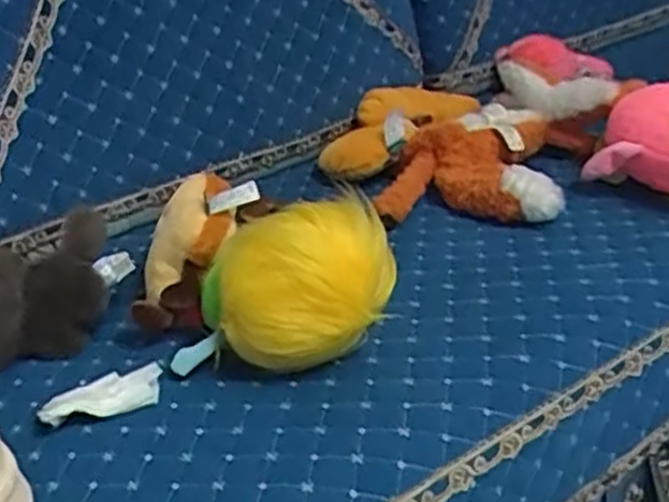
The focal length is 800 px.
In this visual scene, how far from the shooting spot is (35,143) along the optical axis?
873mm

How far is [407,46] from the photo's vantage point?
1.172m

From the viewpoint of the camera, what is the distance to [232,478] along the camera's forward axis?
60.8cm

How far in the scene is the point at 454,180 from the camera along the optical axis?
931 mm

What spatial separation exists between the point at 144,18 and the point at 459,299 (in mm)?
489

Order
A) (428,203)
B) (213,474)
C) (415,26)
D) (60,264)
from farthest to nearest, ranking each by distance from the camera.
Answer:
(415,26)
(428,203)
(60,264)
(213,474)

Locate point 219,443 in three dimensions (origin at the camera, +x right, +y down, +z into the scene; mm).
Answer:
(-92, 155, 646)

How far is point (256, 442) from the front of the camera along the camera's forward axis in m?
0.642

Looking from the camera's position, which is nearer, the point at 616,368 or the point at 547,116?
the point at 616,368

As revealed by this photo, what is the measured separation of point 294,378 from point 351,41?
58.5 centimetres

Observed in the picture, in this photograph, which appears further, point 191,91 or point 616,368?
point 191,91

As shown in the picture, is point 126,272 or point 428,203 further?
point 428,203

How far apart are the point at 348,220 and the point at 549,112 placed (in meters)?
0.463

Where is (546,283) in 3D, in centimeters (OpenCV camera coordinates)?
(21.1, 3.2, 79.1)

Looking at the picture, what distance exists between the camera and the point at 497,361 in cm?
69.3

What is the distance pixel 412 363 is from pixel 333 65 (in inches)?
20.93

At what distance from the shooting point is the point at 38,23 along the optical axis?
0.863 m

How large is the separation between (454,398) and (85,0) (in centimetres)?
58.7

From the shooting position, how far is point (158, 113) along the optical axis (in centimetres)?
94.8

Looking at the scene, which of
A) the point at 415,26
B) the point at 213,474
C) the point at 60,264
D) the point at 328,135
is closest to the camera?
the point at 213,474

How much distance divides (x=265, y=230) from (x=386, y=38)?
56.8 cm

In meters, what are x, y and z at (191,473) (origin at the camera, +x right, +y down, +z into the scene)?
(-0.110, 0.171, 0.619)

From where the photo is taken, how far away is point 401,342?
2.387 ft
